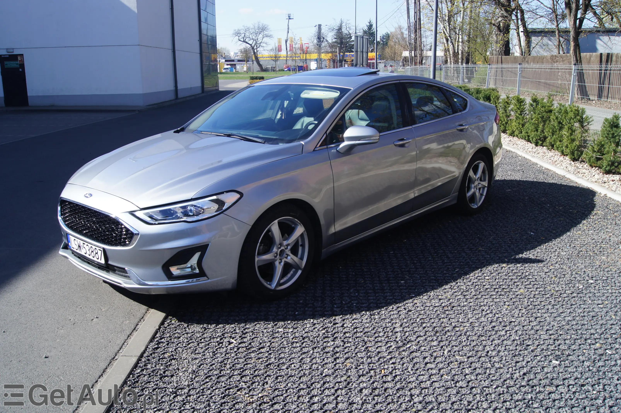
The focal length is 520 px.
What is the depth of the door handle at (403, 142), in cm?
426.1
